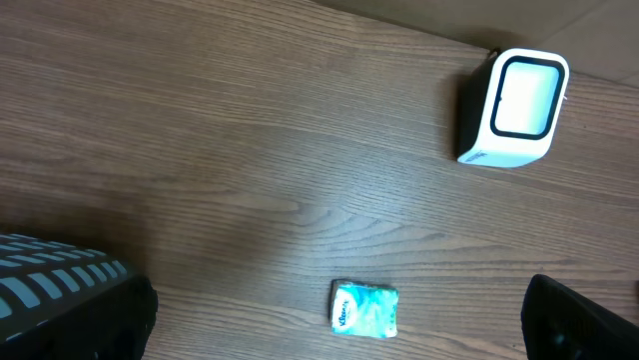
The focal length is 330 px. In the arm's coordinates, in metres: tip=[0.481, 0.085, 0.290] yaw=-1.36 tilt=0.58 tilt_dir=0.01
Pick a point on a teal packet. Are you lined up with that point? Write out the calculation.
Teal packet: pixel (364, 303)
Spot straight below the gripper: (287, 236)
Gap right in the image ~ 0.086 m
Gap up in the image ~ -0.074 m
Image right, in the arm's axes = (cos(yaw), sin(yaw)) = (cos(-1.36), sin(-1.36)) = (0.209, -0.978)
Image up, in the arm's axes = (-sin(yaw), cos(yaw)) = (0.978, 0.209)
Move = gap right * image right + gap up * image up = 0.086 * (0.209, -0.978) + (-0.074) * (0.978, 0.209) = (-0.054, -0.100) m
Goal = tip + move = (0.481, 0.085) + (-0.054, -0.100) = (0.427, -0.015) m
Distance to move = sqrt((-0.054)**2 + (-0.100)**2) = 0.114 m
Lined up (within 0.02 m)? 0.114 >= 0.02, so no
